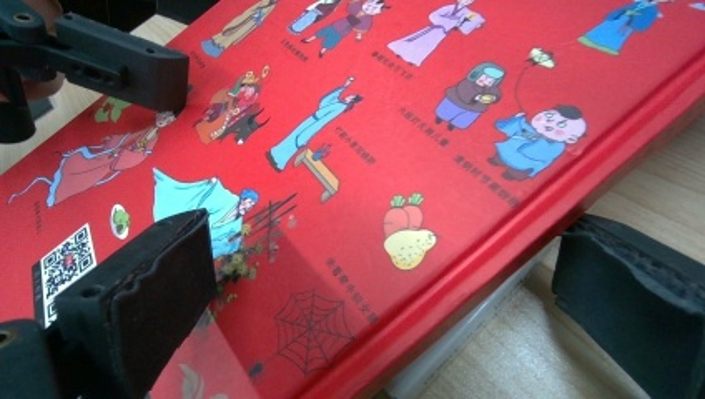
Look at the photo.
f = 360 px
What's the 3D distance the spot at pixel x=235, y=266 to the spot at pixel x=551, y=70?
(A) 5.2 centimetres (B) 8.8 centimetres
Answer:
B
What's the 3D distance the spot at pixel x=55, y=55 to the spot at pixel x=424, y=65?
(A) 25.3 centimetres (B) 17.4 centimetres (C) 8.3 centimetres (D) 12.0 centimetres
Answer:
D
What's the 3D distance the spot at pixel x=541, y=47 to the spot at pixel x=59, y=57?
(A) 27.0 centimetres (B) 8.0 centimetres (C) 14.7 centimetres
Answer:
C
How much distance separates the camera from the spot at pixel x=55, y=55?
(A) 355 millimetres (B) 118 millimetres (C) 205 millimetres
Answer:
B
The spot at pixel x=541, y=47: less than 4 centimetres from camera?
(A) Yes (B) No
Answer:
B
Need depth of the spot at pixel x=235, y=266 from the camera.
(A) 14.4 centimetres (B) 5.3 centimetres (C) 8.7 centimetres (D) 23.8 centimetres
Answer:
C
